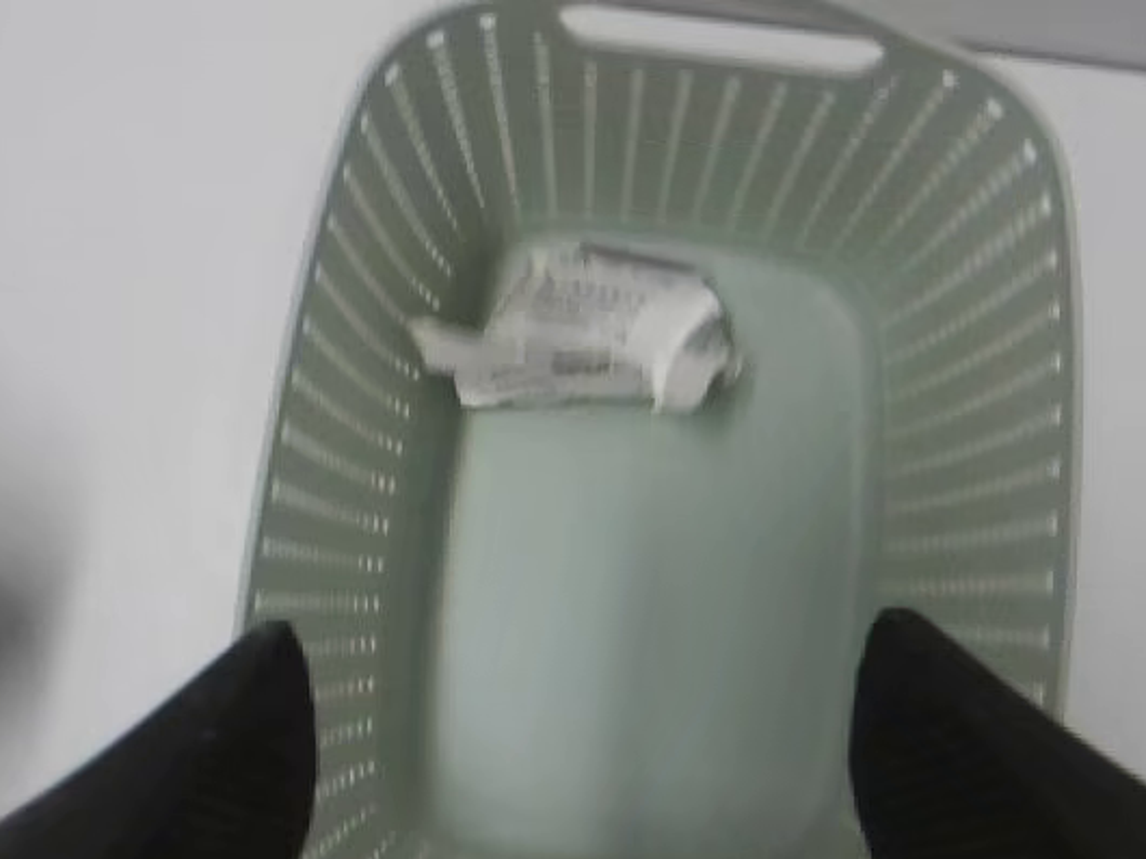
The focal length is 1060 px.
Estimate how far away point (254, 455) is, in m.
0.28
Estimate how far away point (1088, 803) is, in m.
0.08
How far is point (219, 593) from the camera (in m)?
0.28
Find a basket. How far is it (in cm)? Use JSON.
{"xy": [580, 622], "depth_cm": 27.7}
